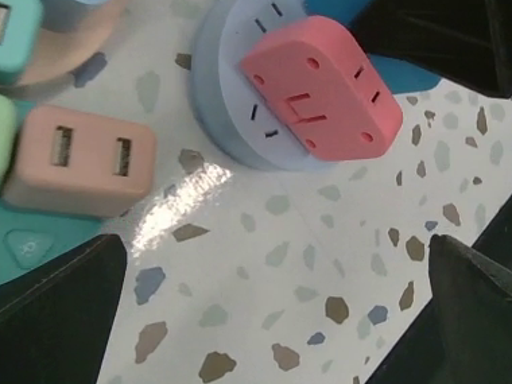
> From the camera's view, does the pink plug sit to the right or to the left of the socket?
right
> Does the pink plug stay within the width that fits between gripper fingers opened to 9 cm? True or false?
True.
